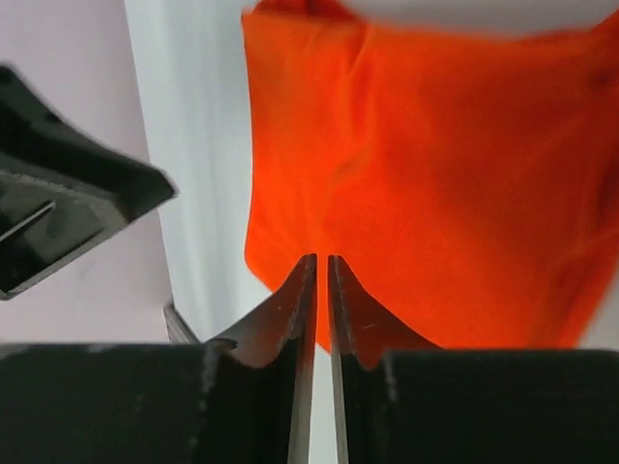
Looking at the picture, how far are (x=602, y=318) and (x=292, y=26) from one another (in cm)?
22.6

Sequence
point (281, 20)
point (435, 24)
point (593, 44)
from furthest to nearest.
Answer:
point (281, 20)
point (435, 24)
point (593, 44)

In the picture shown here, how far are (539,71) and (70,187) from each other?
19.4 centimetres

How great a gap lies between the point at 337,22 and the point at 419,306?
0.161 metres

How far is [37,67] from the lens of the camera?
593 mm

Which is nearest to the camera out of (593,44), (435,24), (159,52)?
(593,44)

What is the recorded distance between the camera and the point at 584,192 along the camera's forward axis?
0.144 metres

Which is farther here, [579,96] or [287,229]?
[287,229]

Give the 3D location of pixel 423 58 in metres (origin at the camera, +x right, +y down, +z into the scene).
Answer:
(0.051, -0.077, 0.187)

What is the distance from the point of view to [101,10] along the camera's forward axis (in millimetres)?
616

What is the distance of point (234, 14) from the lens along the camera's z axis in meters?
0.340

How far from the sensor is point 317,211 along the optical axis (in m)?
0.274

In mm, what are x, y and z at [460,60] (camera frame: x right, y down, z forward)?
(63, -71, 174)

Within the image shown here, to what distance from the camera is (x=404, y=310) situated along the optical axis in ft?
0.749

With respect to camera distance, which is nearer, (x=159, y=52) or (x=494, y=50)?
(x=494, y=50)

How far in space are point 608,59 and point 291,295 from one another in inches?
4.92

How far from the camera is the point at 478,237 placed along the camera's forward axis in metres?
0.183

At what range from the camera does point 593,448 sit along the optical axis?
0.032 metres

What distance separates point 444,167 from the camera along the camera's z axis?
0.191 meters

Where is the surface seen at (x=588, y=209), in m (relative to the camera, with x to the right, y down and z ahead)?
(0.098, -0.008, 0.144)

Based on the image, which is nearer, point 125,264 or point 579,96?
point 579,96

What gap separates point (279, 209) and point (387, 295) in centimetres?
11.8
